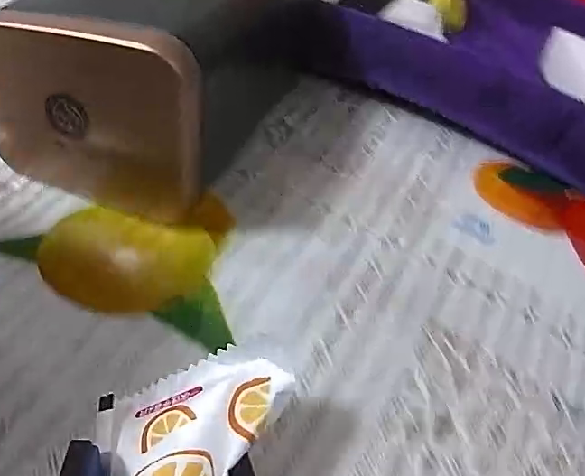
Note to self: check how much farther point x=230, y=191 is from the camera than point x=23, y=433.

2.9 in.

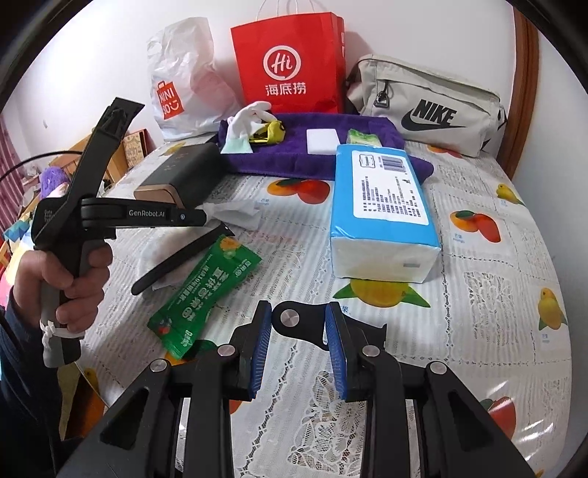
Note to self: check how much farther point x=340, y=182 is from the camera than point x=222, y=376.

5.4 in.

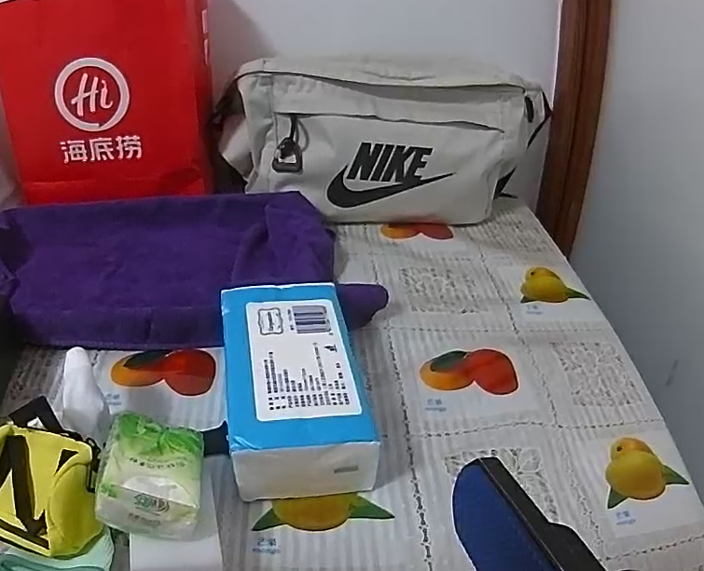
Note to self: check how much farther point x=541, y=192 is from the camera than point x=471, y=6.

6.3 in.

